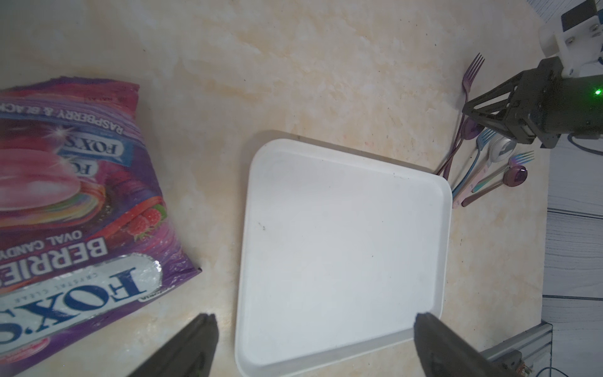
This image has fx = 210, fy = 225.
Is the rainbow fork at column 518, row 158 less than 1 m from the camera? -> yep
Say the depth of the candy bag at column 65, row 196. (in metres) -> 0.128 m
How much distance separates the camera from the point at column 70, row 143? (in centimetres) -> 12.8 cm
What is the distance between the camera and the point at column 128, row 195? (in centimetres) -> 14.1 cm
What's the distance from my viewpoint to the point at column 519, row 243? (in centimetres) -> 47.5 cm
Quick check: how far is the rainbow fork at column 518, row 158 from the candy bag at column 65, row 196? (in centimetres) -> 69.4 cm
